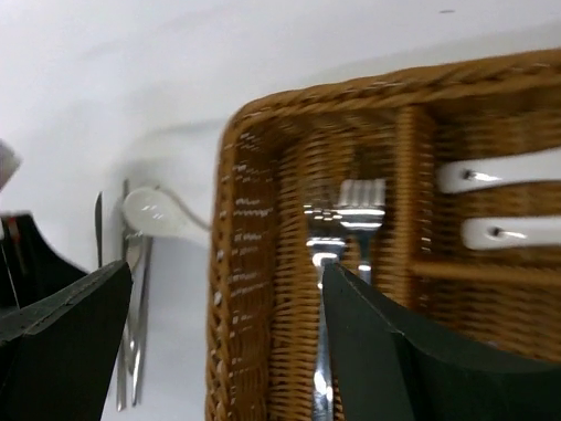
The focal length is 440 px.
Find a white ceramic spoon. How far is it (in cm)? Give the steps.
Location: (483, 233)
Edges: (523, 217), (524, 247)
Span in the image = √((524 - 523)² + (247 - 217)²) = 30 px
Actual span ≈ 1.6 cm
Distance = focal length · actual span / span in the image = 440 · 1.6 / 30 = 23.5 cm
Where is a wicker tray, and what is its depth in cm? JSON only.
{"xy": [414, 120], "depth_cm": 22.8}
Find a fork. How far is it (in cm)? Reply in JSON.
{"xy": [360, 203], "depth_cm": 27.9}
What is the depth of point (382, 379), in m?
0.09
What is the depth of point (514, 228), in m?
0.23
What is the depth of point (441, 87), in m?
0.22
